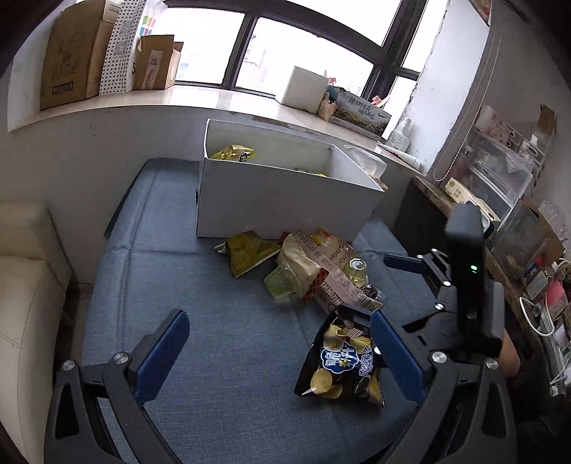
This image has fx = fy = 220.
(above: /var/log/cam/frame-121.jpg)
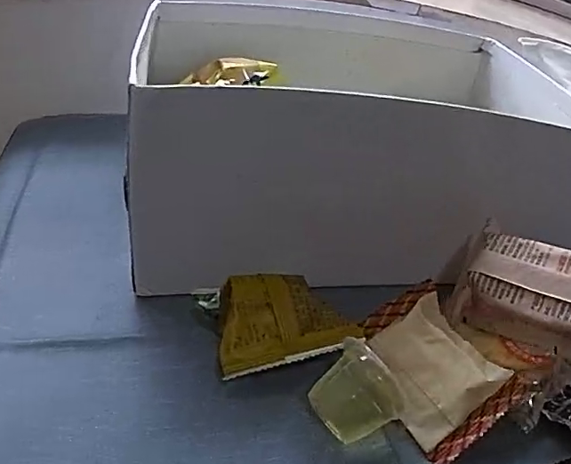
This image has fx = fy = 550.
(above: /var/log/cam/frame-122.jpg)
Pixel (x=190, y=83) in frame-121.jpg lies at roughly 70.3 cm from the camera.
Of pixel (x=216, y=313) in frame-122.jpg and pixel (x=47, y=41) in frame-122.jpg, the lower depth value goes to pixel (x=216, y=313) in frame-122.jpg.
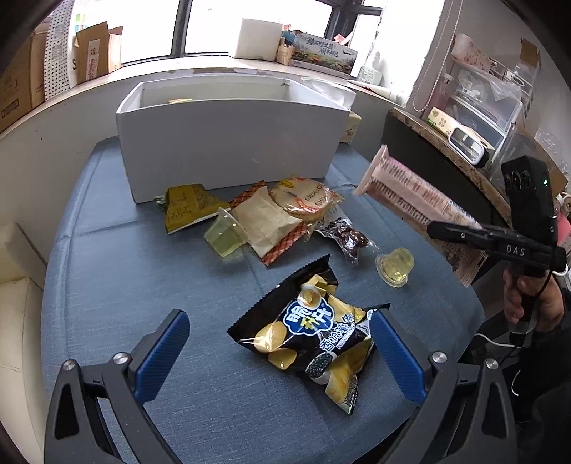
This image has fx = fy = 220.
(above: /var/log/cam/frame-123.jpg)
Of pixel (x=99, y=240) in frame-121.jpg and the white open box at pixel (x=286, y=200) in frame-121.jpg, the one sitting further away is pixel (x=99, y=240) in frame-121.jpg.
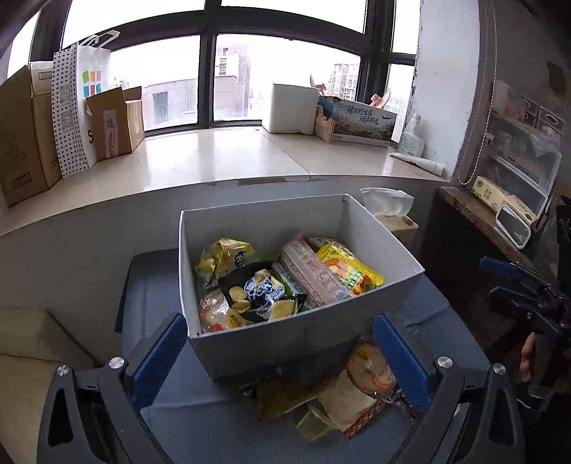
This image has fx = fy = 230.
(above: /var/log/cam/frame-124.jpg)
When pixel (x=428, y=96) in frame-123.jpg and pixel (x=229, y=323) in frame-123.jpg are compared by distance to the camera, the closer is pixel (x=229, y=323) in frame-123.jpg.
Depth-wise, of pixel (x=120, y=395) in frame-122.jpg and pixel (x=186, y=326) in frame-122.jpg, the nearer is pixel (x=120, y=395) in frame-122.jpg.
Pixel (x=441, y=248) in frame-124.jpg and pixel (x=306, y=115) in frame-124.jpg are 81.8 cm apart.
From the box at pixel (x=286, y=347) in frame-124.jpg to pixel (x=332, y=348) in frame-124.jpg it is 9.3 cm.
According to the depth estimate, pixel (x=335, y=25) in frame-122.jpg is 42.9 cm from the camera.
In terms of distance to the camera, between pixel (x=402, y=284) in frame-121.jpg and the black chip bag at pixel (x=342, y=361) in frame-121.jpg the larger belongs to pixel (x=402, y=284) in frame-121.jpg.
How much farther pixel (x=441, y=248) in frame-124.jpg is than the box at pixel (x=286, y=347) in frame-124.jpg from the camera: 64.3 cm.
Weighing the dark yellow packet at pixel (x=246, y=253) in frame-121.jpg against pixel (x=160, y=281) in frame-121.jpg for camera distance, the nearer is pixel (x=160, y=281) in frame-121.jpg.
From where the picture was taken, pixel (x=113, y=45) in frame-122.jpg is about 47.4 cm away.
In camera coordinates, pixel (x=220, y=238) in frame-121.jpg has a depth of 31.3 cm.
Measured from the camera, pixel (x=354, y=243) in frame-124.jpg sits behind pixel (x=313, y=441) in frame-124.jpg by 22.6 cm.
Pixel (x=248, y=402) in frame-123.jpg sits 13.4 cm from the camera.
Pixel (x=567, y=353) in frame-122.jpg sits 22.1 cm from the camera.
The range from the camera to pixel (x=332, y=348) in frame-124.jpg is 28.2 cm.
